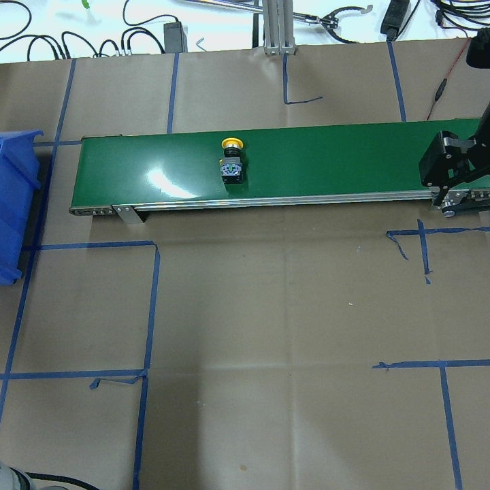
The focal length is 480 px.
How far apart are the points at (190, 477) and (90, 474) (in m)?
0.156
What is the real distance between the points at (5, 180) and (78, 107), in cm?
27.5
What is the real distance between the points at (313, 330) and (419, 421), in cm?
21.8
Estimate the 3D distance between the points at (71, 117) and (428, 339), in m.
0.862
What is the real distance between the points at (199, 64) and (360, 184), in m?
0.504
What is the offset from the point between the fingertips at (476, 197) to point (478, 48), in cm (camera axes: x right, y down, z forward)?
-4.0, -12.8, -10.2
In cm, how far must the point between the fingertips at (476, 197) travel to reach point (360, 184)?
31.2
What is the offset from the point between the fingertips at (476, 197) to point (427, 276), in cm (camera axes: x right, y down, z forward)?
3.6, 11.1, 29.1
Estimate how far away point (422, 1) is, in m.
1.224
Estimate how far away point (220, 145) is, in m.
0.897
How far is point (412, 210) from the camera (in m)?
0.897
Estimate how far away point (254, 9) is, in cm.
121.0
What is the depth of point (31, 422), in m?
0.772
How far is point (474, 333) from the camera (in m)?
0.796
